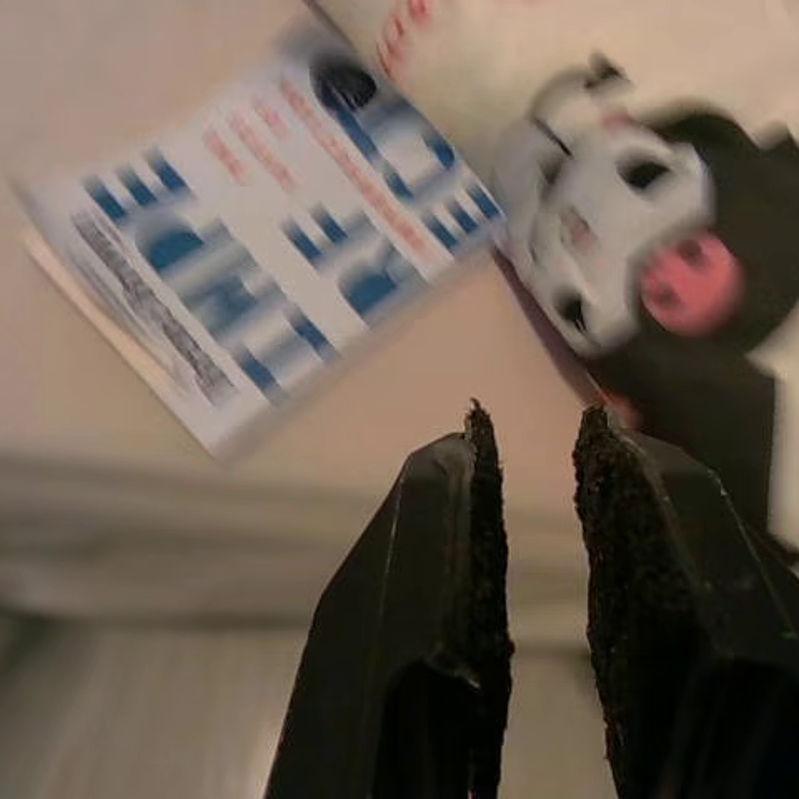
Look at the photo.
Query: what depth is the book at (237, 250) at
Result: Looks like 31.3 centimetres.
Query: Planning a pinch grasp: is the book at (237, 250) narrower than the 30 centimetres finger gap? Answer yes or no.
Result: Yes.
